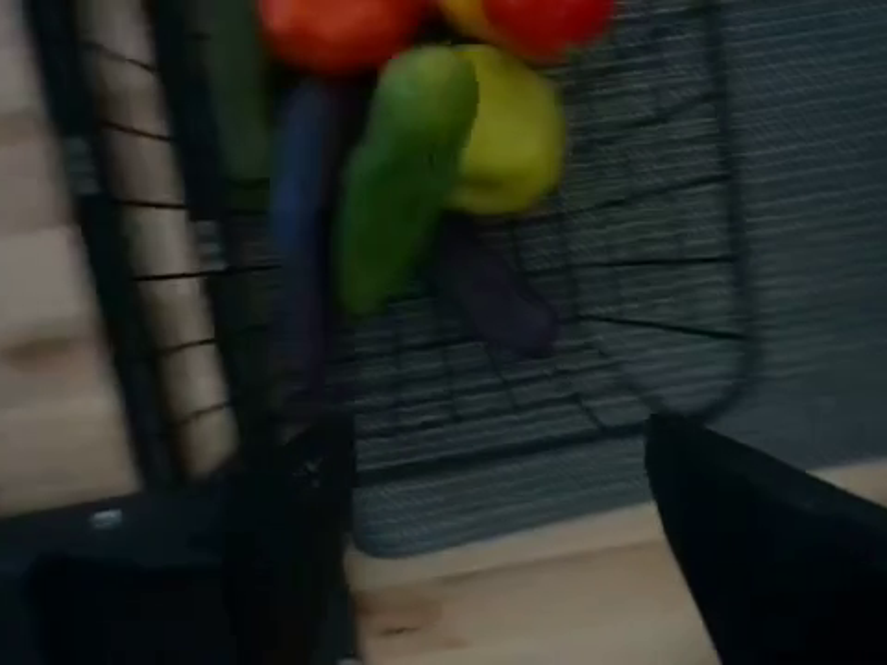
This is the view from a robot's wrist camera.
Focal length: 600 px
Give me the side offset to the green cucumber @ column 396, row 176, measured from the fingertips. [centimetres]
3 centimetres left

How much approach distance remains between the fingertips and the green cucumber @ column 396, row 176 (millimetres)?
134 millimetres

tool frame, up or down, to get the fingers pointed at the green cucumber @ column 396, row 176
up

